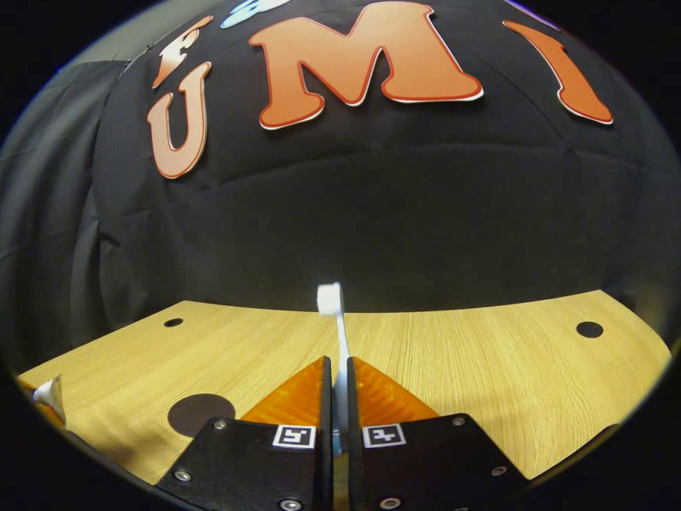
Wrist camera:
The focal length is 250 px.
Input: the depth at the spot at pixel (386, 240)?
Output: 38.6 centimeters
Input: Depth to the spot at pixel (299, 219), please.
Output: 41.6 centimeters
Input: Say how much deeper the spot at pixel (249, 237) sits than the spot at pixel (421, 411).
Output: 38.6 centimeters
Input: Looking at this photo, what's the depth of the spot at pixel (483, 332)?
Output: 30.3 centimeters
